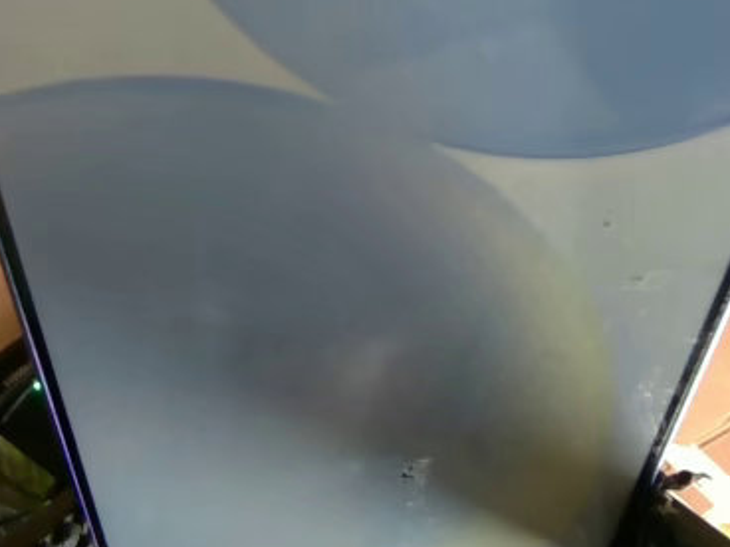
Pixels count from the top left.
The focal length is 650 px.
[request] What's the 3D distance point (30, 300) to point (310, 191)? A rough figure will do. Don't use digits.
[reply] three centimetres
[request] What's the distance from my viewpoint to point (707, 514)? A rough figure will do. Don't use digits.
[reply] one hundred three centimetres
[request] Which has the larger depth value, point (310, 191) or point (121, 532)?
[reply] point (121, 532)
